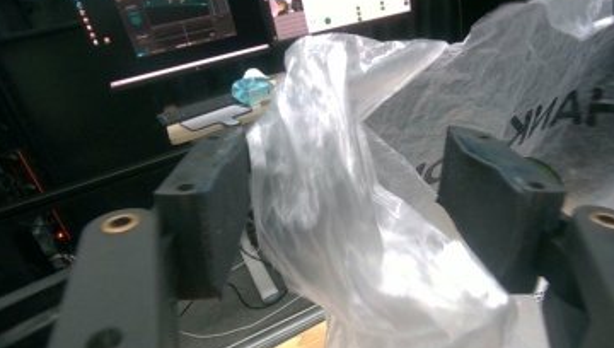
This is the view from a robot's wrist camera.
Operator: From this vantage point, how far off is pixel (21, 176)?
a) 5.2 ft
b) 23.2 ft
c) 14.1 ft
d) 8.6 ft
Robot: a
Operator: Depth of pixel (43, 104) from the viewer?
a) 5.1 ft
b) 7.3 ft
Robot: a
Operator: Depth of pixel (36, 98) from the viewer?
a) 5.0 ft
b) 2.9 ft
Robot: a
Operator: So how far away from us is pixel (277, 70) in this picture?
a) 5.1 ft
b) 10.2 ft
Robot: a
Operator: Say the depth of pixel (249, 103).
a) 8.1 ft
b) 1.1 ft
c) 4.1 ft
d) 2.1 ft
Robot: c
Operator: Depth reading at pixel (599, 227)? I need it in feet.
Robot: 0.2 ft
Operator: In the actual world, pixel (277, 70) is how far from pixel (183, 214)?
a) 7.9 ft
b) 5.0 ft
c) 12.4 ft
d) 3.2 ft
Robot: b
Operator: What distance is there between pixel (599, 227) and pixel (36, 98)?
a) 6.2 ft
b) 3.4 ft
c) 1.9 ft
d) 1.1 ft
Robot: a
